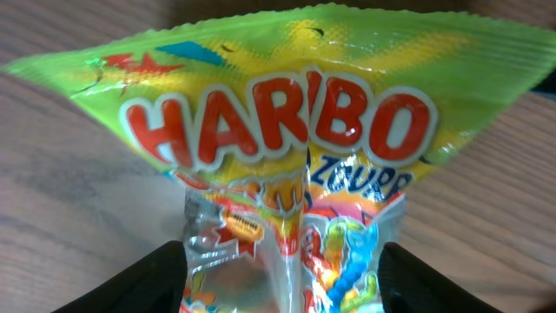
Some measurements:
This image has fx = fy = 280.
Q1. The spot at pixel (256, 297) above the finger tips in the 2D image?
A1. No.

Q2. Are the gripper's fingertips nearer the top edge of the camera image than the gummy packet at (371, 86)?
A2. No.

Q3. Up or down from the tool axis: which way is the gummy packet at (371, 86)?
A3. Go up.

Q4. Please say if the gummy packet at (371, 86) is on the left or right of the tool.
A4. right

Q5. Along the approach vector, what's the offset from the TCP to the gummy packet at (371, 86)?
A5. Roughly 2.2 cm ahead of the tips.

